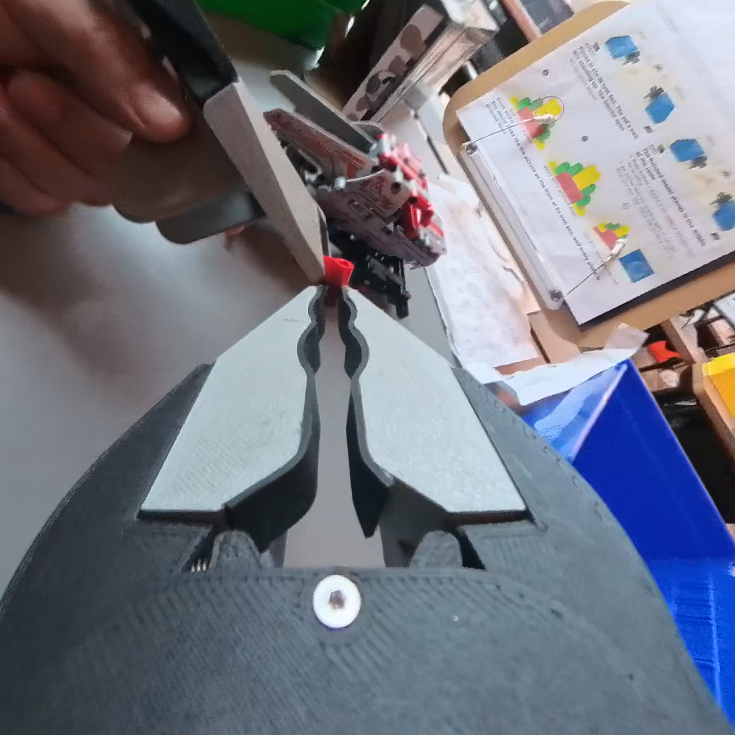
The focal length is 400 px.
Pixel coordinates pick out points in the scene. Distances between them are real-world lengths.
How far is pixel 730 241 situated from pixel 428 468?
0.528m

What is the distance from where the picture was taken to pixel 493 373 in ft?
1.246

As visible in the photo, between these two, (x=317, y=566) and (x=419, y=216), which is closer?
(x=317, y=566)

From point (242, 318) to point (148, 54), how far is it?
0.457ft

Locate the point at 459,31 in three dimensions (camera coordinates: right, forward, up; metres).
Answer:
(0.083, 0.343, 0.309)

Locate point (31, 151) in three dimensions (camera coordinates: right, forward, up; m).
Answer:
(-0.119, 0.123, 0.076)

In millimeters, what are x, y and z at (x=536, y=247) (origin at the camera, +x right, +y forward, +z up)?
(185, 448, 136)

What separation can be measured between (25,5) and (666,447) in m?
0.552

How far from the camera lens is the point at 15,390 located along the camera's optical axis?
14.2cm

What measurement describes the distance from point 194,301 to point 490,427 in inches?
7.15

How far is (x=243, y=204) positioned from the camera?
150mm

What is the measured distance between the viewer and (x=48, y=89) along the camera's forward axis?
11.3cm

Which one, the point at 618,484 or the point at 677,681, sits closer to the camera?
the point at 677,681

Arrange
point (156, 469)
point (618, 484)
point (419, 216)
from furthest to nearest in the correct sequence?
point (618, 484) > point (419, 216) > point (156, 469)

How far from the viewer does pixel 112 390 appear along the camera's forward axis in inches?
6.57

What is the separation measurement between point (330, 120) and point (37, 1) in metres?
0.163

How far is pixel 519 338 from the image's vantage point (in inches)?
18.18

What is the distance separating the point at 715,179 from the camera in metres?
0.426

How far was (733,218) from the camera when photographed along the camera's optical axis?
428 millimetres

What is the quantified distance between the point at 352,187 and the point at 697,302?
418 mm

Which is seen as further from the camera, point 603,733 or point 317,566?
point 317,566

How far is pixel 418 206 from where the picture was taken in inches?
9.90

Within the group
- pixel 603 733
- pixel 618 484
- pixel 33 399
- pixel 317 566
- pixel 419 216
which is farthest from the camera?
pixel 618 484
